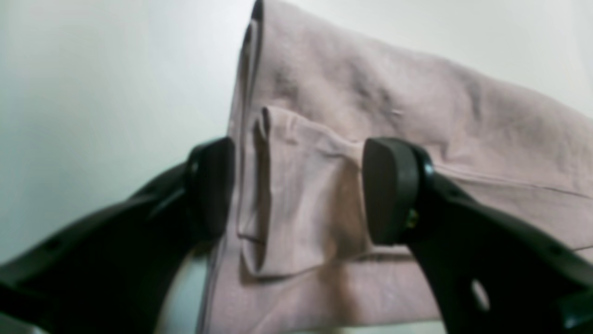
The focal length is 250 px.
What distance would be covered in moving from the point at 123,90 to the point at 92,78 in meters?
0.012

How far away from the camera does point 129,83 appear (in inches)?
4.31

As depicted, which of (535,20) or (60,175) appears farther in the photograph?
(535,20)

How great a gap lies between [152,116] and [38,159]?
0.044 meters

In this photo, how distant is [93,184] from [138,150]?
0.071 ft

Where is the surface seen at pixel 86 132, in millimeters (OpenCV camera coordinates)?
(-90, -16, 104)

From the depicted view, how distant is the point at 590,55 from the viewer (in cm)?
21.9

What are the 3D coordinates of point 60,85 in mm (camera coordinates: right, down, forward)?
(-98, -34, 100)

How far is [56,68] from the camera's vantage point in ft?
0.327

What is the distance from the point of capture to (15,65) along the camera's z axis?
9.4 centimetres

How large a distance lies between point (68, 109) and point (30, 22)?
35 millimetres

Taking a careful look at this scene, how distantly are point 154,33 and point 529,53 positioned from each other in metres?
0.256

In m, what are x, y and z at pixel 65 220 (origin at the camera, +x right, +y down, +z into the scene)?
(-0.096, 0.020, 0.101)

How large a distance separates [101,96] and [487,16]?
243mm

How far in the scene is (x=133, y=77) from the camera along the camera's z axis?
0.361 ft

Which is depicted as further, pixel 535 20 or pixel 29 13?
pixel 535 20

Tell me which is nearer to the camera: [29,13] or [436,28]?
[29,13]

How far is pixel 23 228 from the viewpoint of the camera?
9.6 cm

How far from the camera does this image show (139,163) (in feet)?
0.363

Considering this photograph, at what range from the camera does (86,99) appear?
0.104 meters

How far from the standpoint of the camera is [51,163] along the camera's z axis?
98mm
